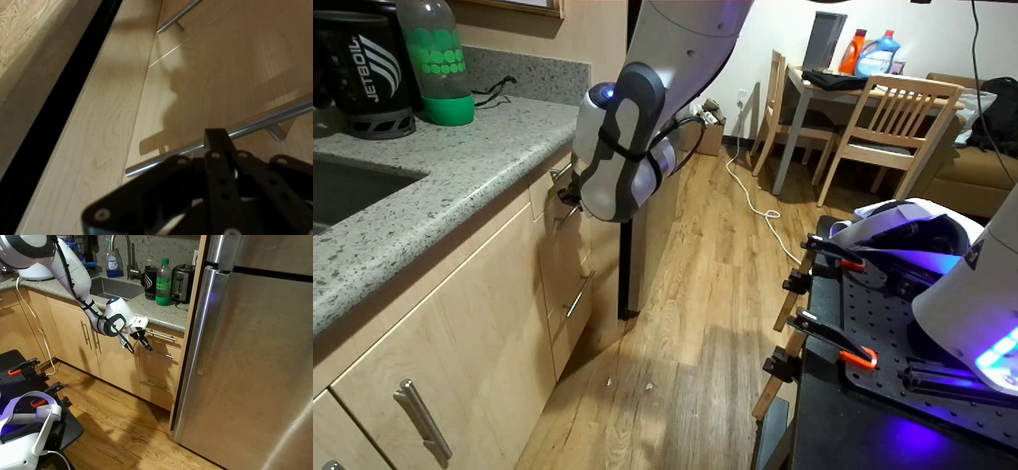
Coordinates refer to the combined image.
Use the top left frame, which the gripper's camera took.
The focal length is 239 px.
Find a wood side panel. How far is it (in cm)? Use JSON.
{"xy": [107, 137], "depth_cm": 33.1}
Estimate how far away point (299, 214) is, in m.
0.077
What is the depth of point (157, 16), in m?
0.582
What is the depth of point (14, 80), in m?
0.331
